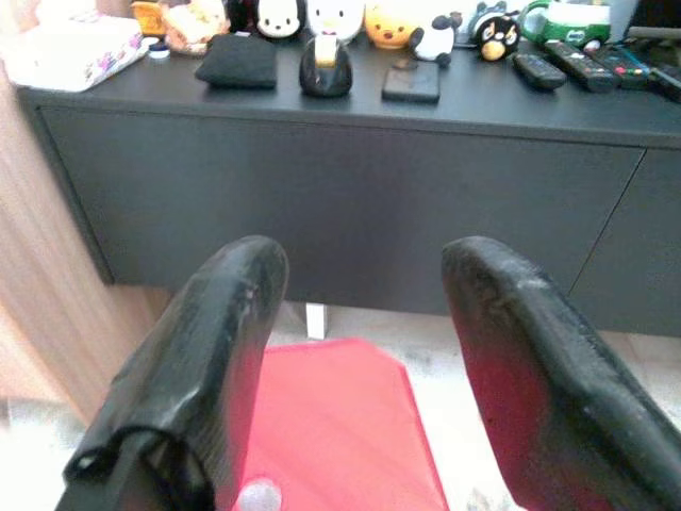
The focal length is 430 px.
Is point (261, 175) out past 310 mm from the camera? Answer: Yes.
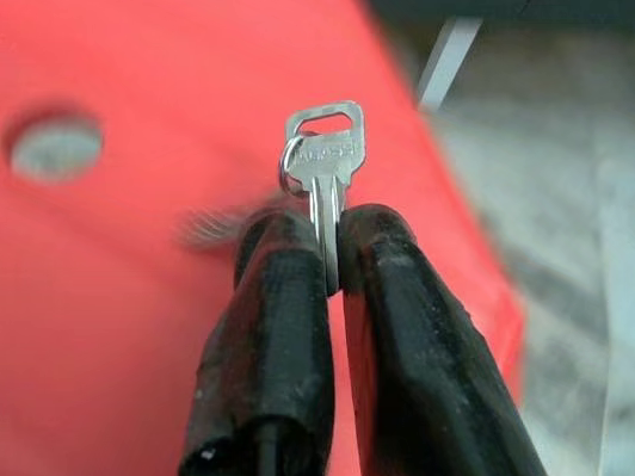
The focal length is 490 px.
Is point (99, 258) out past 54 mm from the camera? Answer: Yes.
